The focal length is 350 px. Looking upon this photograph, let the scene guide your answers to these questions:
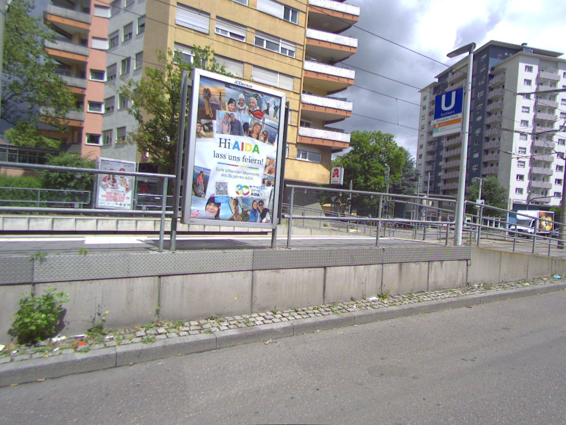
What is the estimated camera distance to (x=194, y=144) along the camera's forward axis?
4.39m

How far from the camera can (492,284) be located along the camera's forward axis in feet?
23.8

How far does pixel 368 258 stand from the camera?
575cm

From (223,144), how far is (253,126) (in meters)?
0.50

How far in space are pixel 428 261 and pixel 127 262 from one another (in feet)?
17.0

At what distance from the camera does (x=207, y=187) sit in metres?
4.48

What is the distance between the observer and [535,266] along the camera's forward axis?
28.1ft

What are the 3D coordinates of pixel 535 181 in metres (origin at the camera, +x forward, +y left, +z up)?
(72.68, -53.66, 6.22)

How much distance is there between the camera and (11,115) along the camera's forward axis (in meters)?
25.6

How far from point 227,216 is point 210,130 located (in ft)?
3.55

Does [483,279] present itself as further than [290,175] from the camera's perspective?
No

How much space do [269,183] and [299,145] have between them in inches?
1042

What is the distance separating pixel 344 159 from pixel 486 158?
56674mm

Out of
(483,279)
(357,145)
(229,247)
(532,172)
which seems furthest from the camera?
(532,172)

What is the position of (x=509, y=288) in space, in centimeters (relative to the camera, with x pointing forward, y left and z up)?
(694, -459, -147)

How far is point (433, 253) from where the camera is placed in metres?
6.58

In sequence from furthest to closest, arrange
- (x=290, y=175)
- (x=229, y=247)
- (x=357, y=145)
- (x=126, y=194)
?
(x=357, y=145) → (x=290, y=175) → (x=126, y=194) → (x=229, y=247)

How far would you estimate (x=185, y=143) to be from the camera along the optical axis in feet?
14.2

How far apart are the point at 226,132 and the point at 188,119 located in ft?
1.70

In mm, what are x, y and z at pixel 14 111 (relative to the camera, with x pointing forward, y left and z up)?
(25362, 19127, 6944)

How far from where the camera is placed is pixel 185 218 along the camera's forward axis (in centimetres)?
432

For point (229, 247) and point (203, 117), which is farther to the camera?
point (229, 247)

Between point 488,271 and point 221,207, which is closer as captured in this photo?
point 221,207
